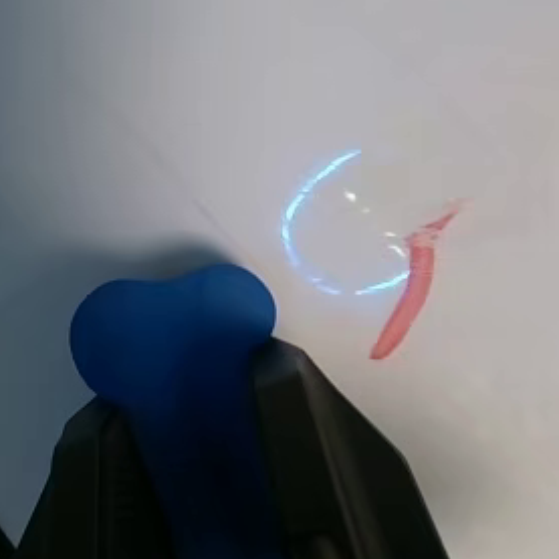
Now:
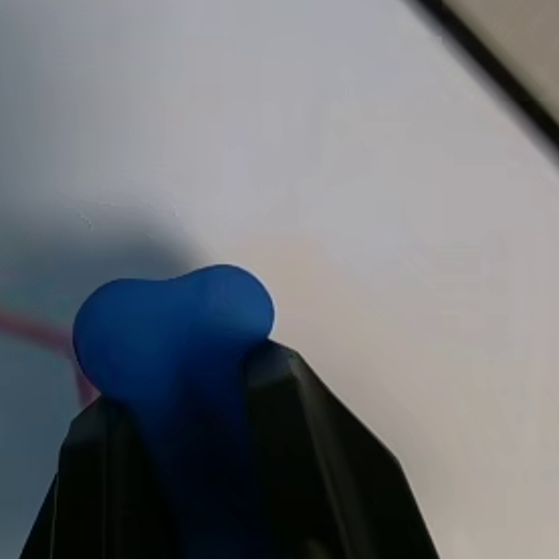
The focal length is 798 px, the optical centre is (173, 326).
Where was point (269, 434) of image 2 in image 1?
on the gripper
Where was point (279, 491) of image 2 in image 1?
on the gripper
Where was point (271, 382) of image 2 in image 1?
on the gripper
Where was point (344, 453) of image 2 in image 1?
on the gripper
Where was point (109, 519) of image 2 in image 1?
on the gripper
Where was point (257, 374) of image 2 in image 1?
on the gripper
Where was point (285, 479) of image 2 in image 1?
on the gripper
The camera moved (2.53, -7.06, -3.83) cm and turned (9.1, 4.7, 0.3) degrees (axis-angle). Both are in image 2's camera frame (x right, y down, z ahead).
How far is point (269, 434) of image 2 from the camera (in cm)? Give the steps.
Match in image 1: it moves with the camera, so can't triangulate
Depth ~ 10.2 cm
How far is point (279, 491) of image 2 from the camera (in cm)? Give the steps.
Match in image 1: it moves with the camera, so can't triangulate
Depth ~ 9.5 cm
